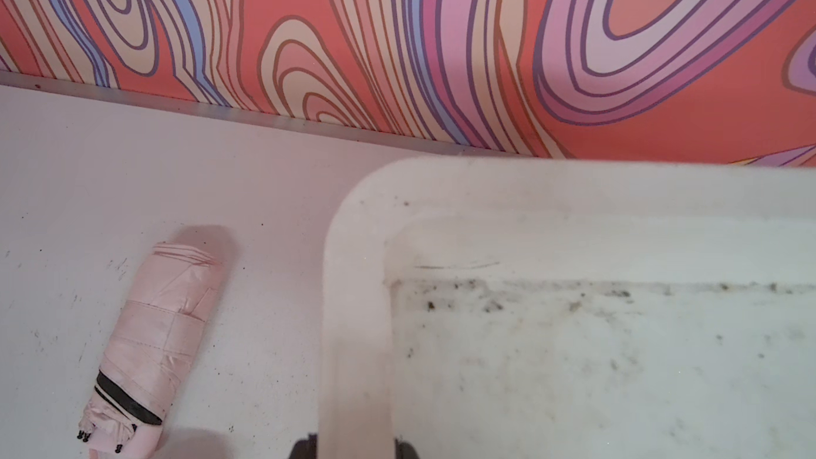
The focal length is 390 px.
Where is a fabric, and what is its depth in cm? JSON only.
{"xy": [173, 293], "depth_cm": 31.8}
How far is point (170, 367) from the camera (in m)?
0.305
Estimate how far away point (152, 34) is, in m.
0.409
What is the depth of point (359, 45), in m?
0.390
